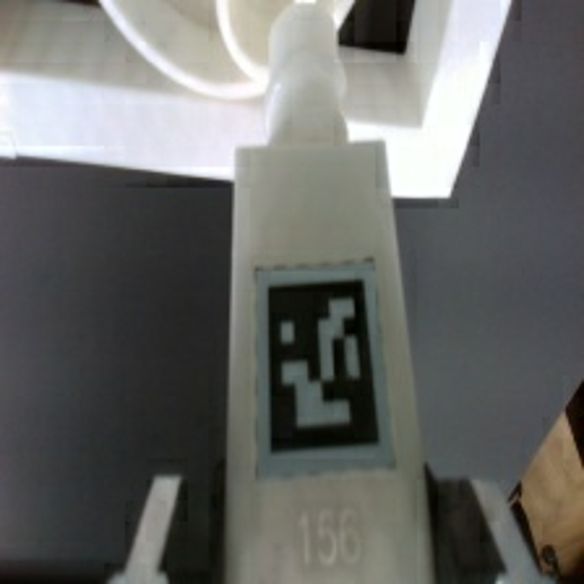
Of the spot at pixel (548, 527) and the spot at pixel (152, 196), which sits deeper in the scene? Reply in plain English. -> The spot at pixel (548, 527) is further away.
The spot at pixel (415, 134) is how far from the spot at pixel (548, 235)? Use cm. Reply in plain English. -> My estimate is 11.8 cm.
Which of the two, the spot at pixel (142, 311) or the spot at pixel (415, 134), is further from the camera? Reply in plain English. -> The spot at pixel (142, 311) is further.
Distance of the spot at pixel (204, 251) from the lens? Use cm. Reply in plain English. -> Close to 22.0 cm.
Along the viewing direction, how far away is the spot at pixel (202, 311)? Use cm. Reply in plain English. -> 24.0 cm or so.
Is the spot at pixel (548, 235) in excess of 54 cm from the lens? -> No.
